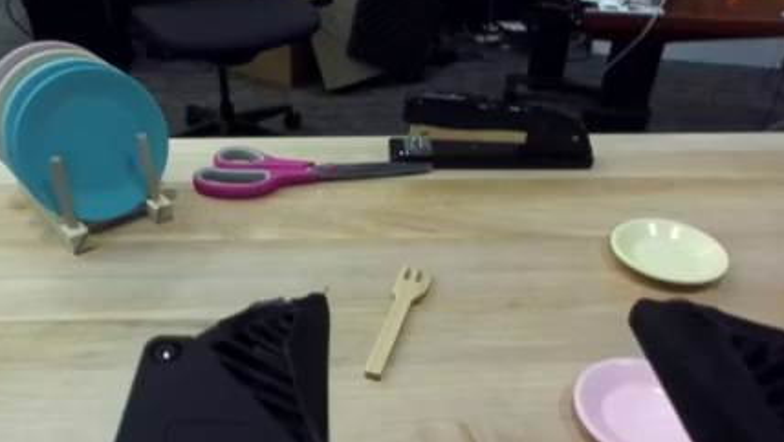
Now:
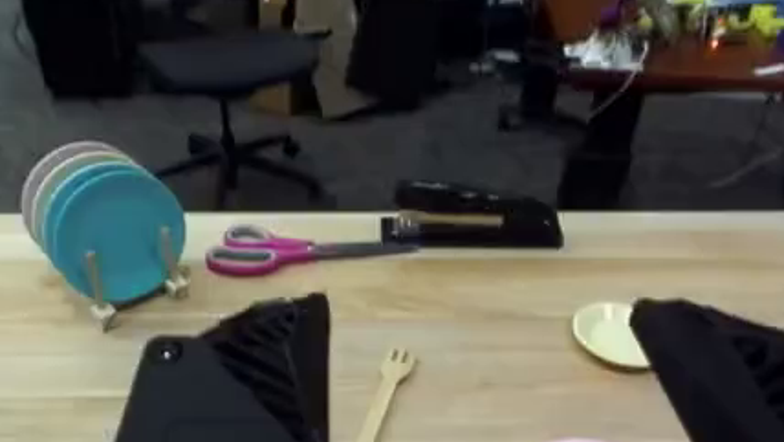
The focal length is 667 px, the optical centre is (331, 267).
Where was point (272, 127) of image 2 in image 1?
[272, 99]
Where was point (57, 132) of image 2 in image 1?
hidden
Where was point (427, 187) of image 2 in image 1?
[441, 99]
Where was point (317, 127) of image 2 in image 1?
[319, 99]
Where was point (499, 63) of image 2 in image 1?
[505, 33]
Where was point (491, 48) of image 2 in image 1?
[497, 19]
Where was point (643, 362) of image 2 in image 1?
[698, 278]
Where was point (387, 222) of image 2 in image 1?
[396, 143]
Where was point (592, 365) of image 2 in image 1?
[636, 283]
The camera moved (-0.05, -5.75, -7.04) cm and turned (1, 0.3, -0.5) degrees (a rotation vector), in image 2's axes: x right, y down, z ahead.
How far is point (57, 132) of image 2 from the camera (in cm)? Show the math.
Same point in image 1: hidden, so can't triangulate
Estimated depth ≈ 297.5 cm
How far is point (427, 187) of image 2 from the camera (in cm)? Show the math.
Same point in image 1: (441, 99)
Lens distortion: small
Without the rotation = (441, 99) rotated by (-1, -0.3, 0.5) degrees = (438, 112)
Shift in y = 112 − 187 = -75 px
Pixels from centre = 112 − 267 = -155 px
Depth = (focal length × move down − pixels from centre × move ahead) / shift = (667 × (-5.75) − (-155) × (-7.04)) / (-75) = (-3835.25 − 1091.2) / (-75) = -4926.45 / (-75) = 65.7 cm
